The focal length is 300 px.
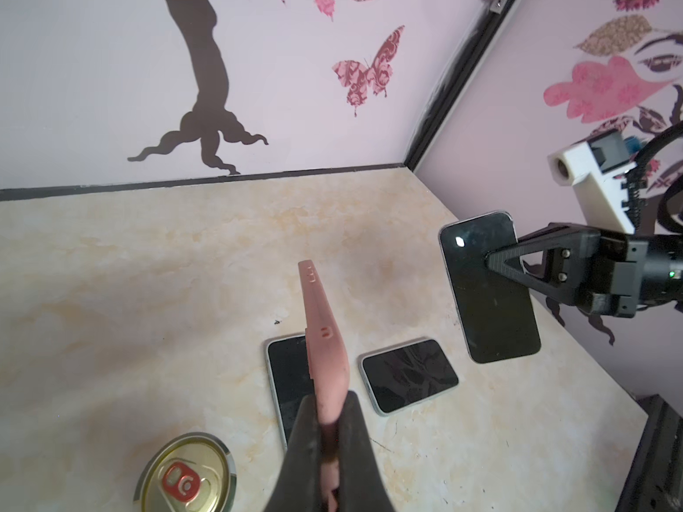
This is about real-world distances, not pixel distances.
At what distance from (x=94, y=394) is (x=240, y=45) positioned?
487 mm

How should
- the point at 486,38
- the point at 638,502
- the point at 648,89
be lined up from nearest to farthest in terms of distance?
the point at 638,502 → the point at 648,89 → the point at 486,38

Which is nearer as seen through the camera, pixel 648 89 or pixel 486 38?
pixel 648 89

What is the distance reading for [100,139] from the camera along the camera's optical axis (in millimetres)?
425

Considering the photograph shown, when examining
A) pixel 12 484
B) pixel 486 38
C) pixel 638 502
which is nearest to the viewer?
pixel 12 484

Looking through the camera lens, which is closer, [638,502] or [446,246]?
[446,246]

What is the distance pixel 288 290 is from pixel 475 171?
620 mm

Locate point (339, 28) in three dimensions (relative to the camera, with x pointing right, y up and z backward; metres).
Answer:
(-0.006, 0.395, -0.532)

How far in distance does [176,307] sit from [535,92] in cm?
81.9

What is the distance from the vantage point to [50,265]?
344 mm

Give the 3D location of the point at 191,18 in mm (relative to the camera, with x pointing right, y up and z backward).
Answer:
(-214, 315, -393)

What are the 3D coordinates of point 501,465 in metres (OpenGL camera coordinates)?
(0.209, -0.258, -0.415)

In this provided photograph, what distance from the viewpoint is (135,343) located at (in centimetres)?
33.0

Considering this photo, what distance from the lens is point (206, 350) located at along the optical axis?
0.356m

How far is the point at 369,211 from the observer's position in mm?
666

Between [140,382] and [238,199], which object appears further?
[238,199]

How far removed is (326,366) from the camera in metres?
0.092

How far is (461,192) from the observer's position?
0.847m

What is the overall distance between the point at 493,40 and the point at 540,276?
26.21 inches

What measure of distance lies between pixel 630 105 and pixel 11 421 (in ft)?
3.205

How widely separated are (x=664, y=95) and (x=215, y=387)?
835 millimetres

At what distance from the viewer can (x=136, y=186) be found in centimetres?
48.2

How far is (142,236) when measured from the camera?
0.416 metres
